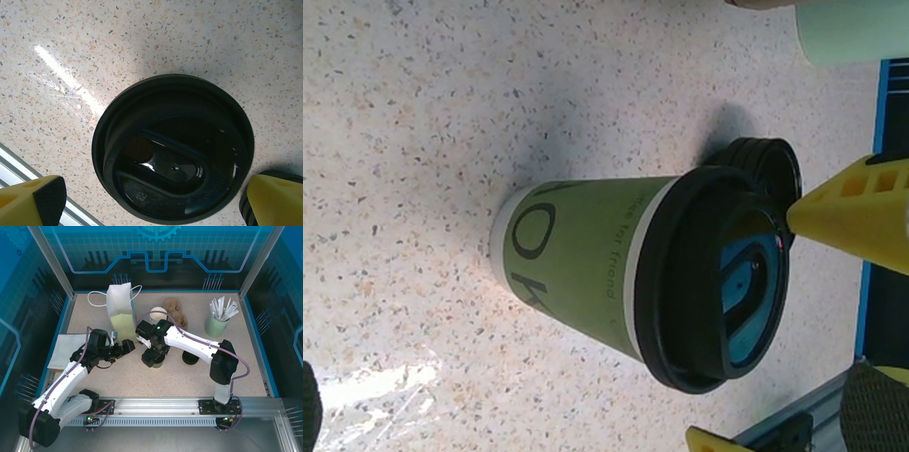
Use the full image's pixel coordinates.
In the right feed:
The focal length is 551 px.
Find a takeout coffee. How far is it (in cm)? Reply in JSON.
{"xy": [572, 263], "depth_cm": 22.1}
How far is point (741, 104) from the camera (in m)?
0.439
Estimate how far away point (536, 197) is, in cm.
26.1
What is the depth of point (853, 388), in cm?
8.9
